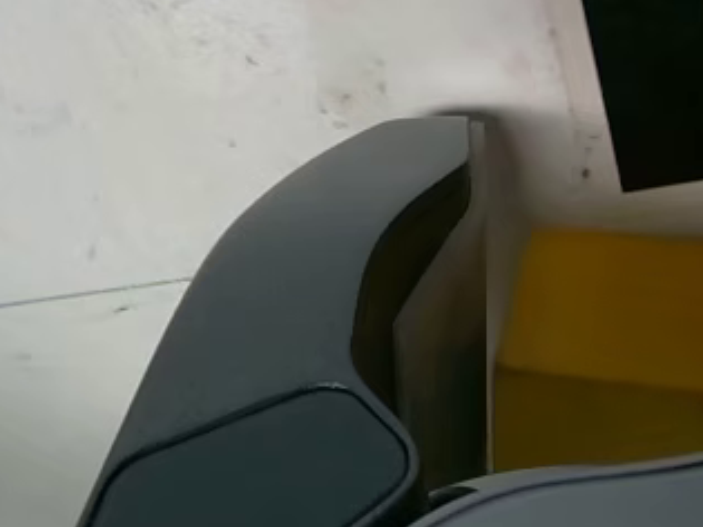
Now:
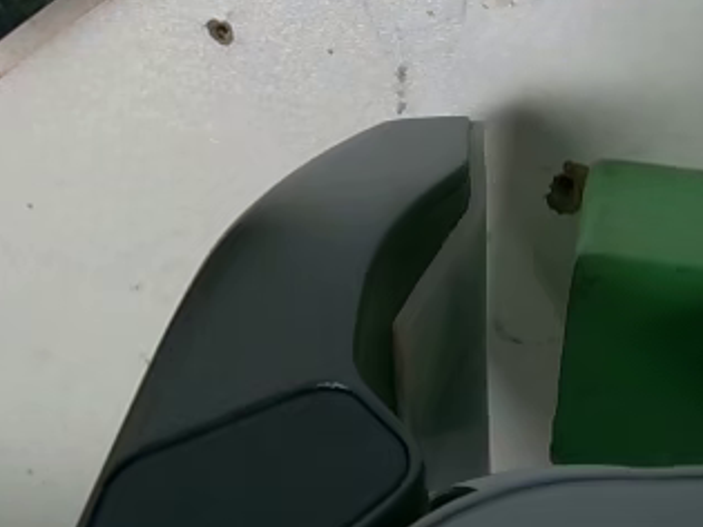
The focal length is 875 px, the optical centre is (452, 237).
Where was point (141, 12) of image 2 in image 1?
out of view
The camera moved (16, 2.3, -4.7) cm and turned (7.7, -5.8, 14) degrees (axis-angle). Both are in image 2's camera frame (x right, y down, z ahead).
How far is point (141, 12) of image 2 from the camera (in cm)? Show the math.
In image 1: out of view, so can't triangulate
Depth ≈ 16.5 cm
